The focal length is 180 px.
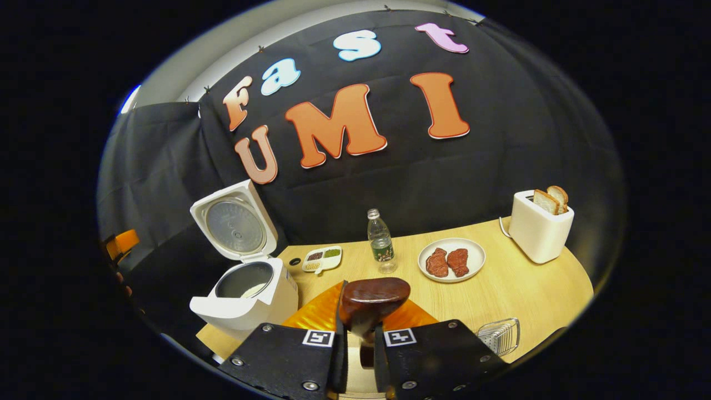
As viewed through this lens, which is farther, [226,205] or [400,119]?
[400,119]

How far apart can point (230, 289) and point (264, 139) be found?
70.9 cm

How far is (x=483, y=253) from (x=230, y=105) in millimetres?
1305

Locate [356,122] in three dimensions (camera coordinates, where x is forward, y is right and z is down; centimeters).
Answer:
(59.3, -0.3, -33.9)

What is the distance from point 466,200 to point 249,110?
3.565 feet

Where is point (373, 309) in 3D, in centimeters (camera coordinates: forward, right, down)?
(7.0, 0.8, 5.7)

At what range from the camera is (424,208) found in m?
0.67

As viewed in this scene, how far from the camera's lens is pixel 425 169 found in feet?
1.99

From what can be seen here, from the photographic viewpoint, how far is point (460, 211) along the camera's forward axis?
0.63 metres

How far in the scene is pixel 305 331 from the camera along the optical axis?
65 millimetres

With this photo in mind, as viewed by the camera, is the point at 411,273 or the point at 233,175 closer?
the point at 411,273

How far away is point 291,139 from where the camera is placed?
2.200 feet

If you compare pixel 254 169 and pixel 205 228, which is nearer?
pixel 205 228

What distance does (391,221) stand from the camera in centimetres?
72.5

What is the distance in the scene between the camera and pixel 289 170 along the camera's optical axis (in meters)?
0.74

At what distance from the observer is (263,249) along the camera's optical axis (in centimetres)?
44.9

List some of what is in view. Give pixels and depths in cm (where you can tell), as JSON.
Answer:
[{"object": "dark wooden spoon", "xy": [375, 297]}, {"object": "cooker", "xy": [244, 303], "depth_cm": 22.0}, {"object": "metal wire holder", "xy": [499, 335]}, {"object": "water bottle", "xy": [381, 242]}, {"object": "small divided dish", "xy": [323, 259], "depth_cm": 66.5}]

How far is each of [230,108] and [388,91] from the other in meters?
0.81
